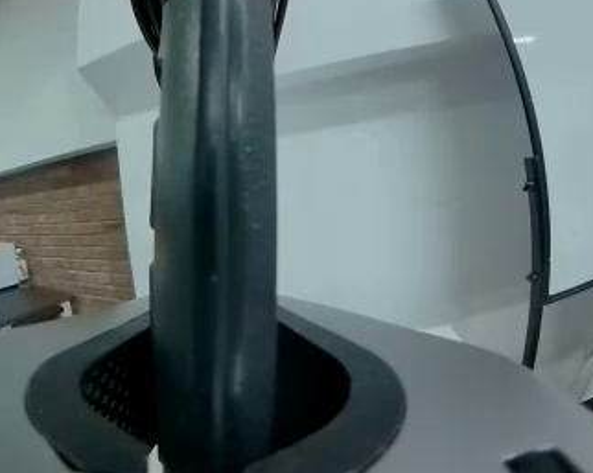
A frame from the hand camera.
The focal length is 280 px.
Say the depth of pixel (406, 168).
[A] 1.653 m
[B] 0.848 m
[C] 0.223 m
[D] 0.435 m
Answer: B
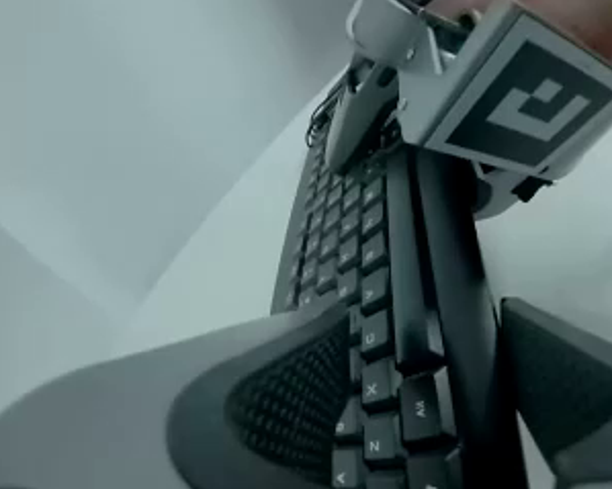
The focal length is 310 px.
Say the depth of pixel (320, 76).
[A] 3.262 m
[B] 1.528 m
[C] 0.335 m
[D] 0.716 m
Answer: D
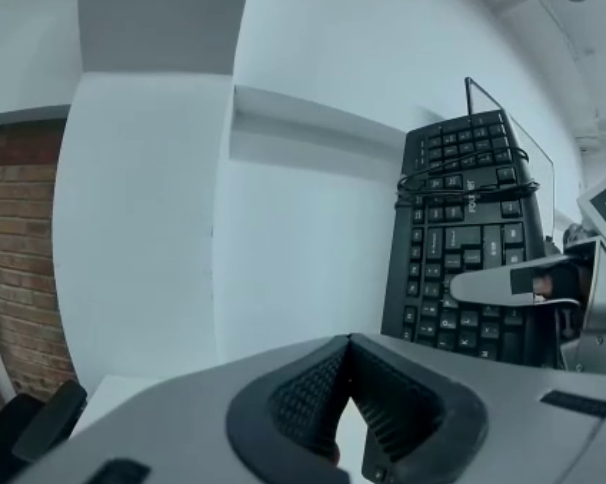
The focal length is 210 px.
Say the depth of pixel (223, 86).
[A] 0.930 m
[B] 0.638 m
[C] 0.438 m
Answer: C
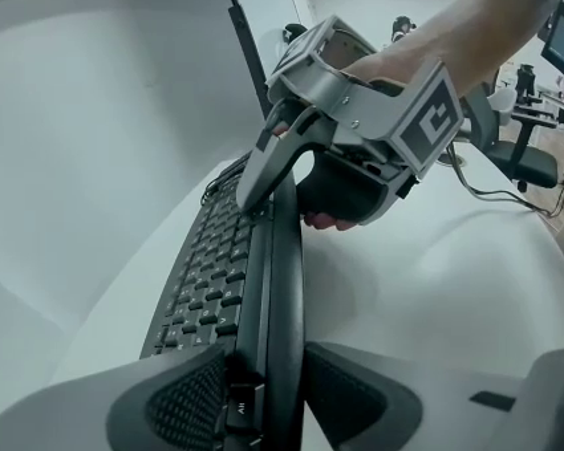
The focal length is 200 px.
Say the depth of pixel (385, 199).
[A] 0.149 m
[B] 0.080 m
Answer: A
